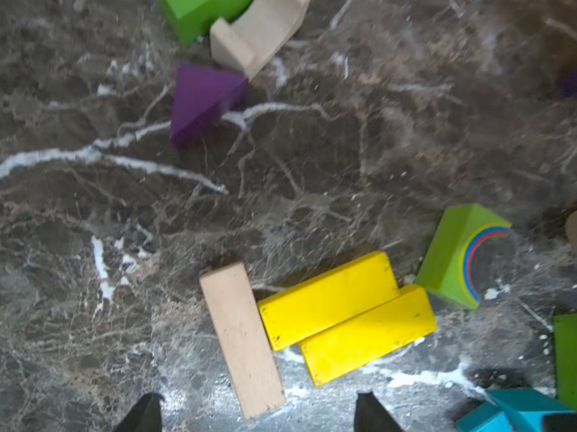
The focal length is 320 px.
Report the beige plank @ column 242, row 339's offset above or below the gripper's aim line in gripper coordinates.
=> You'd move 6 centimeters down.
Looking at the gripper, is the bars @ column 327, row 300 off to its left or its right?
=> The answer is right.
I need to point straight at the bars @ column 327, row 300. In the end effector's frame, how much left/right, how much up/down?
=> It's 5 centimeters right and 4 centimeters down in the gripper's frame.
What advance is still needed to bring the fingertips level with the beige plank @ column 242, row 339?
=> 9 centimeters along the approach axis.
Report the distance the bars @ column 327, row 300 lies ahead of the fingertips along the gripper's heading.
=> Approximately 10 centimeters.
